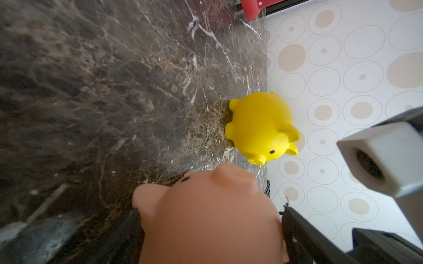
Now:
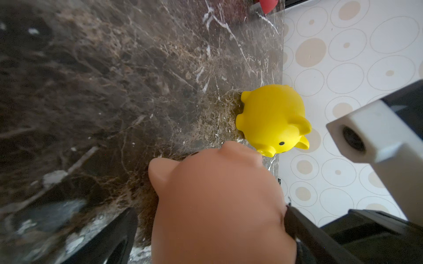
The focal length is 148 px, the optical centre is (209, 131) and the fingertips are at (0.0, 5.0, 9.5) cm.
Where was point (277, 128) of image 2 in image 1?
[267, 137]
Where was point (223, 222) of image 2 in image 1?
out of view
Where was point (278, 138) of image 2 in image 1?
[268, 146]
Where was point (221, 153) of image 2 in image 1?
[214, 180]
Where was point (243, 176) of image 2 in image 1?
[239, 206]
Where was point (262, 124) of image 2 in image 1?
[252, 134]
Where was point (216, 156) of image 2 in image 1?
[209, 183]
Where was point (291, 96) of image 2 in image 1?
[278, 104]
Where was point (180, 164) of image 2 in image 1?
[169, 191]
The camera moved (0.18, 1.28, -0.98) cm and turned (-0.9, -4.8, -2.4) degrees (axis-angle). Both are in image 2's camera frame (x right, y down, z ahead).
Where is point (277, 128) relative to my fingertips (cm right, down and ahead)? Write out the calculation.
In image 1: (267, 137)
Lens distortion: small, but non-square pixels can throw off triangulation
Depth: about 21.9 cm
Right of the camera = (x - centre x) * depth / focal length = (277 - 209) * 21.9 / 148 = 10.1 cm
Down from the camera = (y - centre y) * depth / focal length = (128 - 131) * 21.9 / 148 = -0.4 cm
From the fingertips = (right, down, depth) - fingertips = (10.1, -0.4, 21.9) - (0.0, 5.0, 9.5) = (10.1, -5.4, 12.4) cm
Between the fingers? no
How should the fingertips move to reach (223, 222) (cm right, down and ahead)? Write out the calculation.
In image 1: out of view, so can't triangulate
Depth: about 7.7 cm
Right of the camera: about 0.7 cm
Down from the camera: about 4.4 cm
From the fingertips = (right, down, depth) - fingertips = (0.7, 4.4, 7.7) - (0.0, 5.0, 9.5) = (0.7, -0.6, -1.8) cm
Between the fingers? maybe
